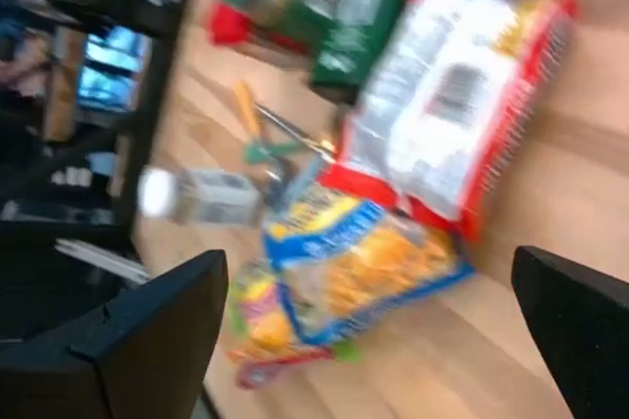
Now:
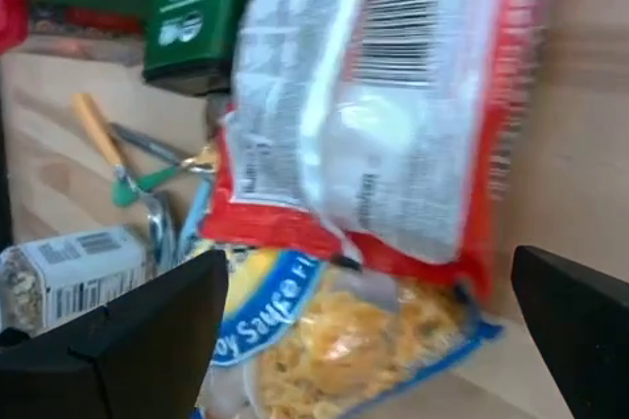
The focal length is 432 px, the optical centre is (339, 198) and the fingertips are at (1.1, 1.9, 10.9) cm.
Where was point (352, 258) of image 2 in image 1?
[403, 210]
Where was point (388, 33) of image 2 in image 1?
[452, 94]
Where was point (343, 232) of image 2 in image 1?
[403, 193]
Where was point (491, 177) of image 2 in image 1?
[486, 177]
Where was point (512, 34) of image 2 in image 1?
[513, 110]
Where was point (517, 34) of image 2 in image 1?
[516, 110]
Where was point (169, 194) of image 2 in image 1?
[287, 161]
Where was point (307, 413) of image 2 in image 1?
[351, 297]
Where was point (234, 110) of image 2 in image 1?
[360, 114]
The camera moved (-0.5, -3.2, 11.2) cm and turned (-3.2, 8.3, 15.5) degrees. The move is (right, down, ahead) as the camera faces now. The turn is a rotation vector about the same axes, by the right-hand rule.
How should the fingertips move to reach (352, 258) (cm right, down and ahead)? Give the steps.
Match in image 1: (403, 210)
Lens distortion: small
Without the rotation = (403, 210) rotated by (3.2, -8.3, -15.5) degrees = (338, 177)
Shift in y = 177 - 258 = -81 px
Pixels from centre = 177 - 198 = -21 px
Depth = (focal length · move down - pixels from centre · move ahead) / shift = (432 · (-3.2) - (-21) · 11.2) / (-81) = (-1382.4 - (-235.2)) / (-81) = -1147.2 / (-81) = 14.2 cm
Right of the camera = (x - centre x) · depth / focal length = (352 - 339) · 14.2 / 432 = 0.4 cm
Down from the camera = (y - centre y) · depth / focal length = (258 - 198) · 14.2 / 432 = 2.0 cm
Offset = (right, down, depth) - fingertips = (0.4, 2.0, 14.2) - (1.1, 1.9, 10.9) = (-0.7, 0.1, 3.3) cm
Between the fingers? no
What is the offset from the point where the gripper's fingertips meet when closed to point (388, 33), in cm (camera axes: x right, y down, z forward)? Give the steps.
Match in image 1: (452, 94)
Lens distortion: small
Without the rotation = (452, 94) rotated by (3.2, -8.3, -15.5) degrees = (355, 53)
Shift in x = 355 - 388 = -33 px
Pixels from centre = 355 - 339 = 16 px
Depth = (focal length · move right - pixels from centre · move ahead) / shift = (432 · (-0.5) - 16 · 11.2) / (-33) = (-216 - 179.2) / (-33) = -395.2 / (-33) = 12.0 cm
Right of the camera = (x - centre x) · depth / focal length = (388 - 339) · 12.0 / 432 = 1.4 cm
Down from the camera = (y - centre y) · depth / focal length = (33 - 198) · 12.0 / 432 = -4.6 cm
Offset = (right, down, depth) - fingertips = (1.4, -4.6, 12.0) - (1.1, 1.9, 10.9) = (0.3, -6.5, 1.1) cm
Between the fingers? no
